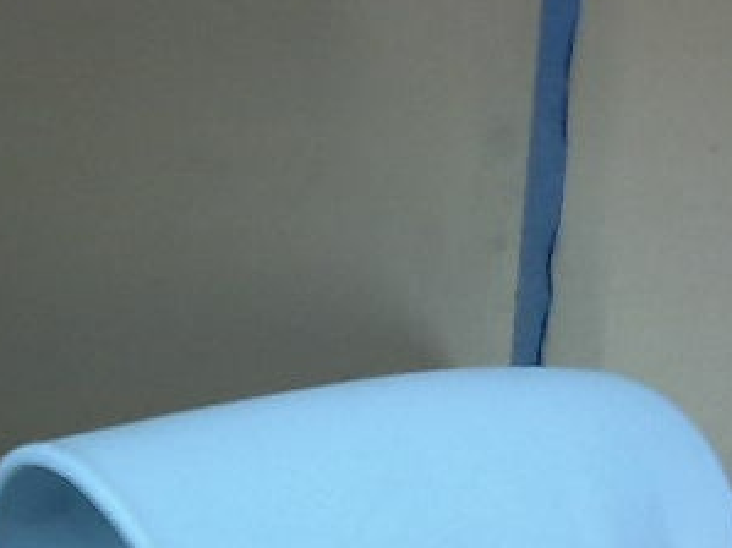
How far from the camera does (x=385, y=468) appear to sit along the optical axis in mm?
152

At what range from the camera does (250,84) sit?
7.47 inches

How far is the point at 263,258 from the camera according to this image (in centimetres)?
19.5

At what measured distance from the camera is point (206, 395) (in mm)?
192

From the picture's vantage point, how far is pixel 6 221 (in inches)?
6.62

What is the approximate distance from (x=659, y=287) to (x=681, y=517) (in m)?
0.084

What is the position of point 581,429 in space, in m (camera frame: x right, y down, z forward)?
(0.034, 0.024, 0.178)

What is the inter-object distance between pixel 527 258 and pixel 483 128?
0.094 feet

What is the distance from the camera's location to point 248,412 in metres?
0.161

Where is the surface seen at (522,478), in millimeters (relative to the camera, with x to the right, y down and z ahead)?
(22, 29, 161)

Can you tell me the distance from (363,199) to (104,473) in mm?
86

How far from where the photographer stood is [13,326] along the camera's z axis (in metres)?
0.171

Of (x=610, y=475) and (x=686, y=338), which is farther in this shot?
(x=686, y=338)

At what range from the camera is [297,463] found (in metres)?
0.147

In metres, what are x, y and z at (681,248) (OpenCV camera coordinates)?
(0.069, -0.005, 0.255)

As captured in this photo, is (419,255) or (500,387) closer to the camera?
(500,387)

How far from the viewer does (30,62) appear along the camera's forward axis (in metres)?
0.167

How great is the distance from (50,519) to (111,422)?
19 mm

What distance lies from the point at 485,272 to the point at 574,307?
0.026 m

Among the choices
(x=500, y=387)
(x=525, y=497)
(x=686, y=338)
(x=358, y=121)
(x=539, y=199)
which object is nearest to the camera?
(x=525, y=497)

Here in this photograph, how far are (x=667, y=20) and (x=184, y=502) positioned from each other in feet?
0.516

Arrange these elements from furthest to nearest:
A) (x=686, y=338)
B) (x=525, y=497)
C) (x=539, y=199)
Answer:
1. (x=686, y=338)
2. (x=539, y=199)
3. (x=525, y=497)
